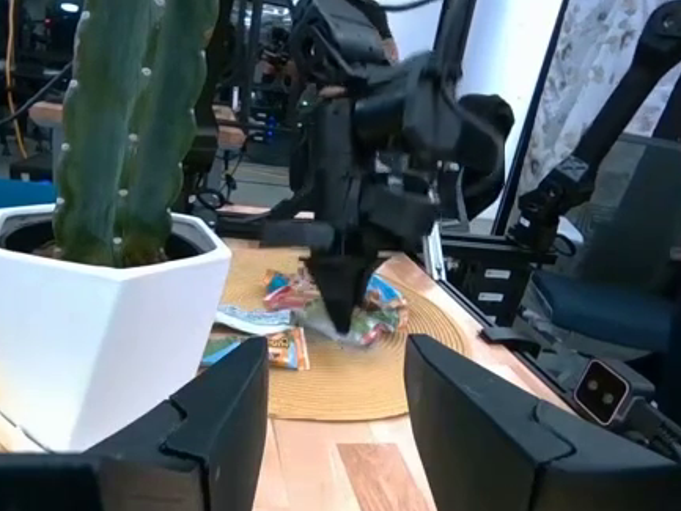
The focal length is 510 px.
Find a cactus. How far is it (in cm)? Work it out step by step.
Position in the image: (145, 24)
Endpoints: (63, 108), (194, 132)
Size in the image = √((194 − 63)² + (132 − 108)²) = 133 px
Actual size ≈ 6.6 cm
Distance from the camera = focal length × actual size / size in the image = 510 × 6.6 / 133 = 25.3 cm
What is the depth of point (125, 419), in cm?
31.0
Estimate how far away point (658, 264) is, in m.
2.050
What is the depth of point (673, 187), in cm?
199.1
